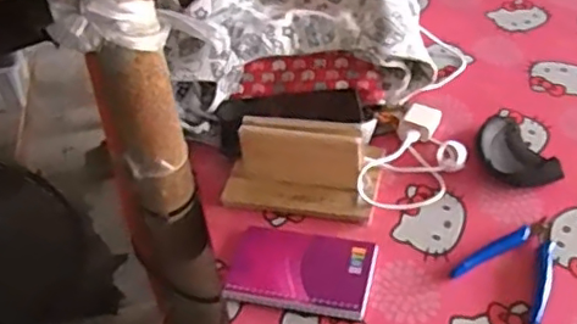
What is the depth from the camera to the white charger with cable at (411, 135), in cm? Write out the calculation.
Opposite edges: (439, 110), (364, 203)
True size across the view ≈ 13.0 cm
Size in the image = √((439 - 364)² + (203 - 110)²) = 119 px
Focal length ≈ 680 px
Distance = focal length × true size / size in the image = 680 × 13.0 / 119 = 74.3 cm
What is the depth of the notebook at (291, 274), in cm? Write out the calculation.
Opposite edges: (226, 261), (371, 283)
True size across the view ≈ 13.8 cm
Size in the image = √((371 - 226)² + (283 - 261)²) = 147 px
Distance = focal length × true size / size in the image = 680 × 13.8 / 147 = 63.8 cm
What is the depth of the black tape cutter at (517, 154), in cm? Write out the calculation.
Opposite edges: (486, 120), (553, 183)
True size across the view ≈ 9.9 cm
Size in the image = √((553 - 486)² + (183 - 120)²) = 92 px
Distance = focal length × true size / size in the image = 680 × 9.9 / 92 = 73.2 cm
